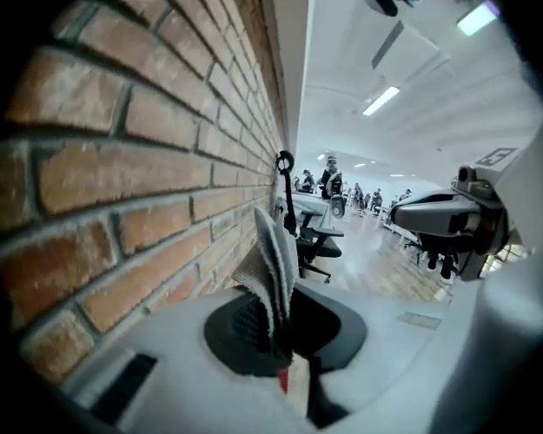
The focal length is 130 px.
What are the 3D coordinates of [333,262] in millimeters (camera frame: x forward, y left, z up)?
(1608, -828, -619)

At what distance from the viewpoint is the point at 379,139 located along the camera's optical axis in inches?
103.34

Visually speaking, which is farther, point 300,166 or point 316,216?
point 300,166

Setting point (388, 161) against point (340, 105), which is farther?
point (388, 161)

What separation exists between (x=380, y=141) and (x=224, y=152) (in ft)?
14.34

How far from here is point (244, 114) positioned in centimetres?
30.7

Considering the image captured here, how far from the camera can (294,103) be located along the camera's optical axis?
68.1cm

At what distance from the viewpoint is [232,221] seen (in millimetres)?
377

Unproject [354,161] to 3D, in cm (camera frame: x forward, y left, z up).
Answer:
(380.9, -281.5, 192.7)

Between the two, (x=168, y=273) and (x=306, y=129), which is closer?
(x=168, y=273)

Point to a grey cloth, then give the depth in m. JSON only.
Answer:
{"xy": [274, 266], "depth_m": 0.078}

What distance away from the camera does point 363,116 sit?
8.066 feet

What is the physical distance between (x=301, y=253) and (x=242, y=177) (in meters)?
0.86

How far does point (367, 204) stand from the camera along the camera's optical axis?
13.487 ft

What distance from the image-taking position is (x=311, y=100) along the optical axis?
2479 millimetres

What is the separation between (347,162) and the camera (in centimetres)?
396.2

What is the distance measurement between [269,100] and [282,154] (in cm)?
51.5

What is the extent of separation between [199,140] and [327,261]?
6.011 ft
